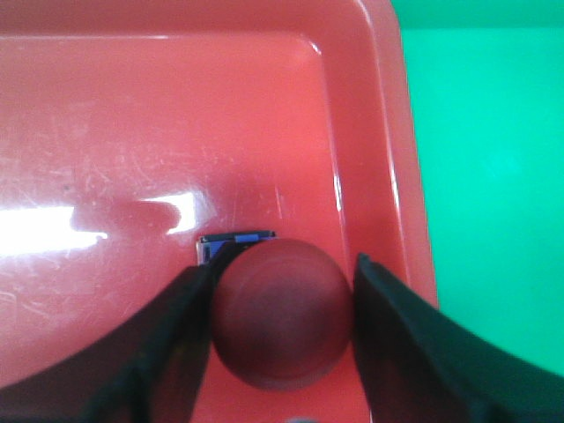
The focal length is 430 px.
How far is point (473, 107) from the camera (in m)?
0.226
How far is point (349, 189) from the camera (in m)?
0.191
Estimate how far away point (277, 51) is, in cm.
19.2
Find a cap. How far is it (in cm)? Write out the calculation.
Pixel: (282, 320)
Opposite edges: (282, 239), (282, 389)
Span in pixels = 389 - 239 = 150 px
Actual span ≈ 3.7 cm
Depth = focal length · actual span / span in pixels = 430 · 3.7 / 150 = 10.6 cm
